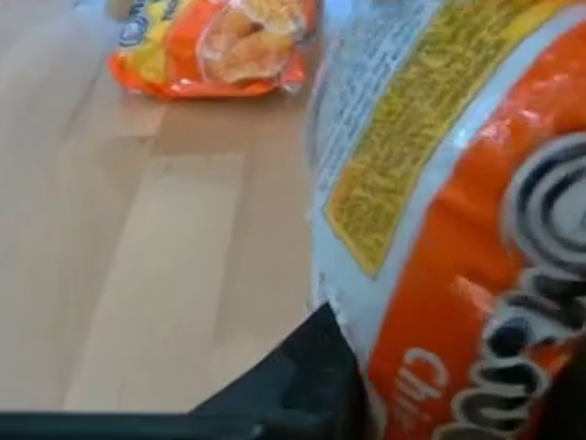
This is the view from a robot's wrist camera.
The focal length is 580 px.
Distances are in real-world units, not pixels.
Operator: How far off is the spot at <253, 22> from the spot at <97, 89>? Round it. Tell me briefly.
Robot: About 10 centimeters.
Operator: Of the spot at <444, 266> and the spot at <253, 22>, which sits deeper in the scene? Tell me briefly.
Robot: Probably the spot at <253, 22>.
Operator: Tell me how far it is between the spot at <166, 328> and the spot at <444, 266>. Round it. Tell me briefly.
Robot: Looks like 17 centimeters.
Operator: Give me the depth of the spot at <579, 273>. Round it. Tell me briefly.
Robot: The spot at <579, 273> sits about 6 centimeters away.
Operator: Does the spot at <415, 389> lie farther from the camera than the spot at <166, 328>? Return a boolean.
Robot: False
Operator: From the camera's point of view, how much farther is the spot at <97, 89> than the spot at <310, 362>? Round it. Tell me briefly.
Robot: 25 centimeters behind.
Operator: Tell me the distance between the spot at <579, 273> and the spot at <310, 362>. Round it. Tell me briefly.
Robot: Estimated: 3 centimeters.
